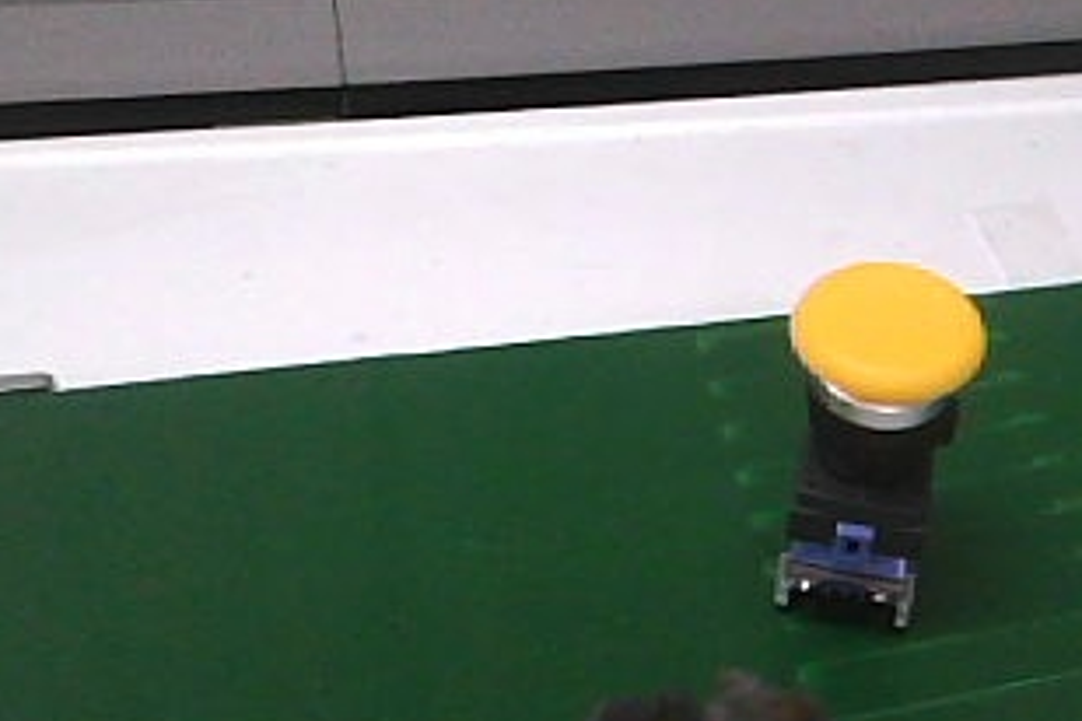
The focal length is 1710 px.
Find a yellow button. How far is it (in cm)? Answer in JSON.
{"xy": [887, 334], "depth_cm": 34.2}
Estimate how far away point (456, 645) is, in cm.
36.7
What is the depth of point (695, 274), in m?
0.565
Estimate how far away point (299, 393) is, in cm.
41.8
